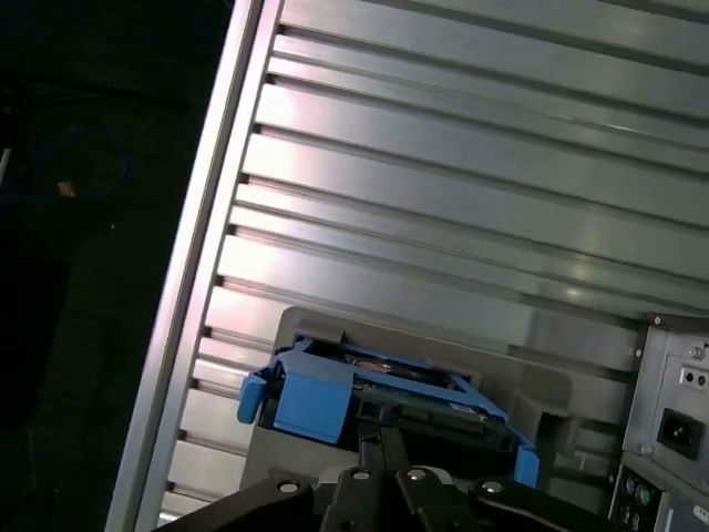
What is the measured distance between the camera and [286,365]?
18.0cm

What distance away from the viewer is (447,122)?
0.329 metres

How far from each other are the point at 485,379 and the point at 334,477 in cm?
22.8

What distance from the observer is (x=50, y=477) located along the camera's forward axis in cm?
113.0

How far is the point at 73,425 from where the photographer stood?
113.2cm

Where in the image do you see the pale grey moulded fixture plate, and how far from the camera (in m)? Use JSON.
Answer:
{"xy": [443, 349], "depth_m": 0.319}

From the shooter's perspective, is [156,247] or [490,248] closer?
[490,248]

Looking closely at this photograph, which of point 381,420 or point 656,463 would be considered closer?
point 381,420

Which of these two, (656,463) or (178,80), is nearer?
(656,463)

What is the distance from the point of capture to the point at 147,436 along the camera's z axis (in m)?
0.327

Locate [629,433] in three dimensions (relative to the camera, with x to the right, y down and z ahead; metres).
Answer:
(0.196, 0.116, 0.308)

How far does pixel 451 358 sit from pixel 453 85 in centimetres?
20.4

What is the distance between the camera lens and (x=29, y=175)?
45.35 inches

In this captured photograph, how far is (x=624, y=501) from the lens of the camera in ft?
0.969

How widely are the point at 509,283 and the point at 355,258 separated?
0.116 meters

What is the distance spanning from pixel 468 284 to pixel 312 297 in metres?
0.116

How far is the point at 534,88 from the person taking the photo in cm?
32.8

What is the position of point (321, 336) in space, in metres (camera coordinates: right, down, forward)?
(-0.021, 0.042, 0.283)
